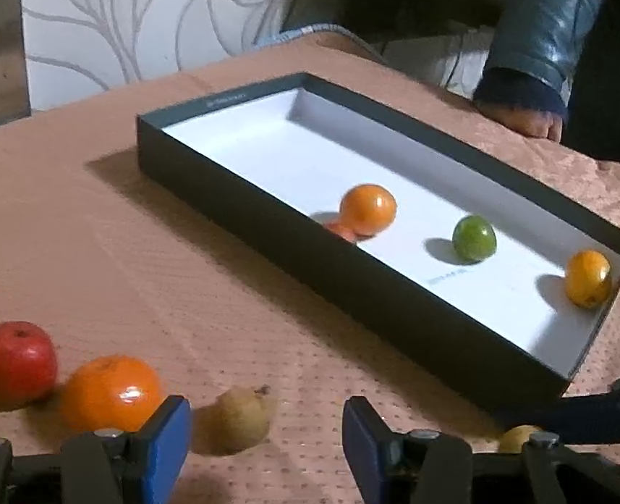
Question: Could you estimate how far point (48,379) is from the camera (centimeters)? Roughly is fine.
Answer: About 20 centimeters.

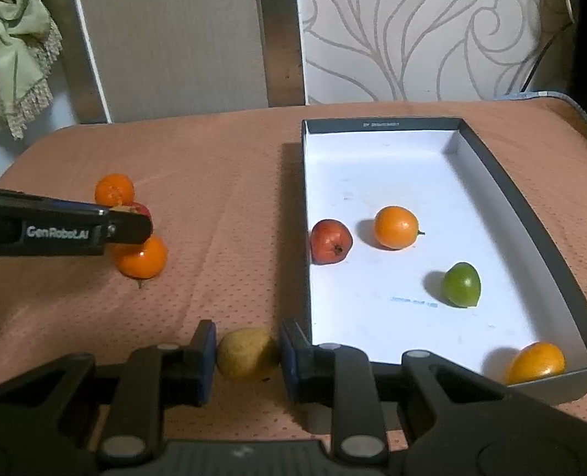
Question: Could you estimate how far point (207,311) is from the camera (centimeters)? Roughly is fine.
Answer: About 27 centimeters.

